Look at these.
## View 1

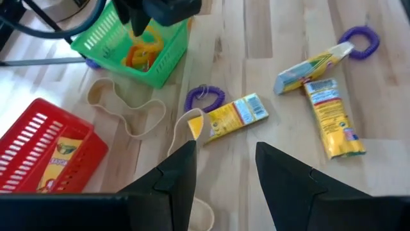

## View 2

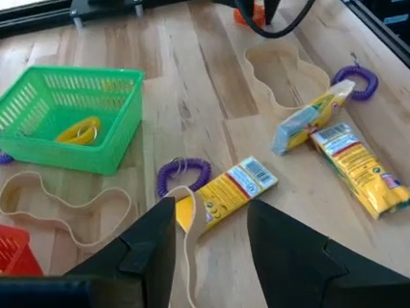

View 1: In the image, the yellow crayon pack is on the right.
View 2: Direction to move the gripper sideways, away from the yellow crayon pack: left.
